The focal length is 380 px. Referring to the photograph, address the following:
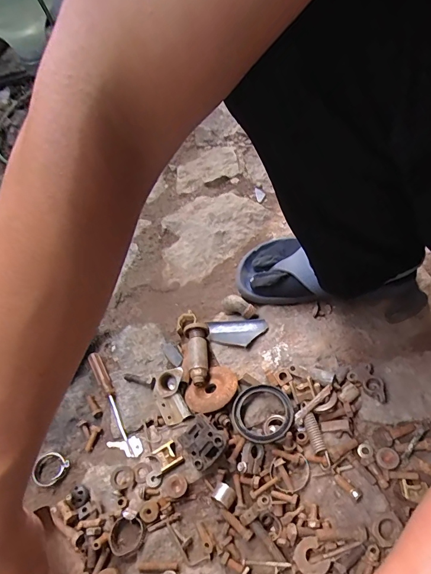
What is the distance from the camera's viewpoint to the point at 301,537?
37.5 cm

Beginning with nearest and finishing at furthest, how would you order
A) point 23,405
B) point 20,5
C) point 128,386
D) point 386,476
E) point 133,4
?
1. point 133,4
2. point 23,405
3. point 386,476
4. point 128,386
5. point 20,5

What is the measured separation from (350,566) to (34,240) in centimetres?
41.9

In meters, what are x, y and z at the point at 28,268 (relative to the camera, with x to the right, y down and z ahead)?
(-0.082, -0.006, 0.176)

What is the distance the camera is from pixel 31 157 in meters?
0.17

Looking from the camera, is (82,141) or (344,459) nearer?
(82,141)

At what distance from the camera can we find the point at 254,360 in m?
0.51

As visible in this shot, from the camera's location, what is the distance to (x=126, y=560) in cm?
38.8

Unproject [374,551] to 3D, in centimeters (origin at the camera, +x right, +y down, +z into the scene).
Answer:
(16.8, 28.0, 36.1)

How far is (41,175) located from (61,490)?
41.2 cm

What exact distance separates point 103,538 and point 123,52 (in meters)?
0.45

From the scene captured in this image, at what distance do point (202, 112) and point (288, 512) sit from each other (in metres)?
0.40

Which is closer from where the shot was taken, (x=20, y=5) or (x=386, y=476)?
(x=386, y=476)

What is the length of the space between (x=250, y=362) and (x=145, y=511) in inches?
8.68

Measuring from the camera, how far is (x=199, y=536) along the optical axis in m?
0.39

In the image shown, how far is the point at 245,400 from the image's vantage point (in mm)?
471

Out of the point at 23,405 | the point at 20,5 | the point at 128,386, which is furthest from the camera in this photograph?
the point at 20,5

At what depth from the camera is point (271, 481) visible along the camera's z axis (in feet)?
1.36

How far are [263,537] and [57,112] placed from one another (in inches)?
16.40

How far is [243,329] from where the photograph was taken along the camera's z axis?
0.53 m

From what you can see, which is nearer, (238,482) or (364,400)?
(238,482)

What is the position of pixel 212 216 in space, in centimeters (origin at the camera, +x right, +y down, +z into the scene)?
(-0.2, -11.1, 65.6)

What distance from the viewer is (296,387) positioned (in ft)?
1.54
